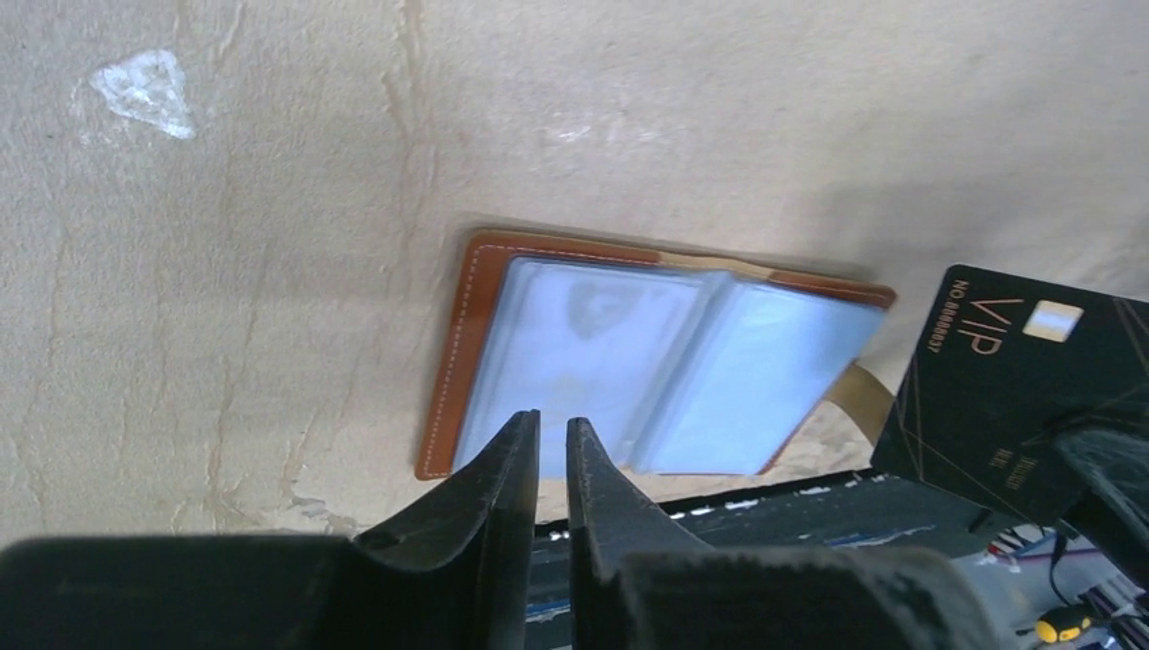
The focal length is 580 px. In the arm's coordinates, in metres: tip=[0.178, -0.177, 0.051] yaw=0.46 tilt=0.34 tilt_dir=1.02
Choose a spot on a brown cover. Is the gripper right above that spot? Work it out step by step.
Brown cover: pixel (496, 244)
Where the gripper would land: (523, 345)
Error right in the image ~ -0.005 m
Error up in the image ~ 0.032 m
Image right, in the arm's axes = (cos(yaw), sin(yaw)) = (cos(0.46), sin(0.46)) = (0.896, 0.444)
Image up, in the arm's axes = (-sin(yaw), cos(yaw)) = (-0.444, 0.896)
Move = error right * image right + error up * image up = -0.005 * (0.896, 0.444) + 0.032 * (-0.444, 0.896) = (-0.019, 0.026) m
Goal = tip + move = (0.178, -0.177) + (-0.019, 0.026) = (0.159, -0.151) m
Distance to move = sqrt((-0.019)**2 + 0.026**2) = 0.032 m
Lined up (within 0.02 m)? 0.032 >= 0.02, so no
